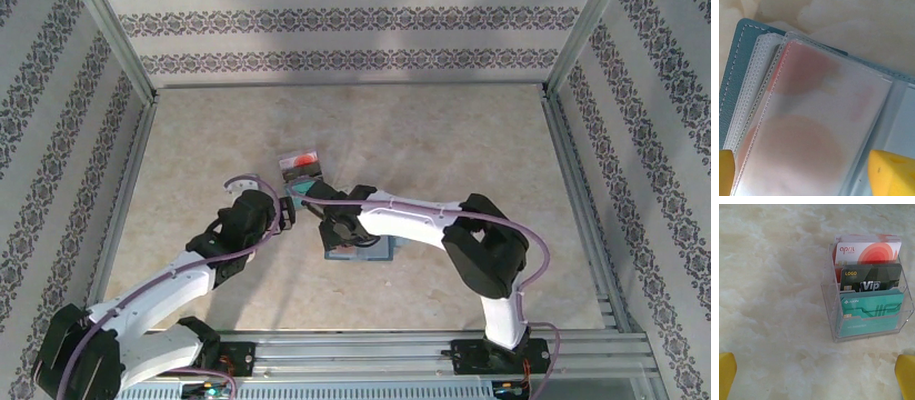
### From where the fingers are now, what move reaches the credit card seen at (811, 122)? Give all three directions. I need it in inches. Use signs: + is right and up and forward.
0.2, 0.3, 0.7

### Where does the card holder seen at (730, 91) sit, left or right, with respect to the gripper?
left

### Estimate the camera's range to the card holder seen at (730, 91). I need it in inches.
4.3

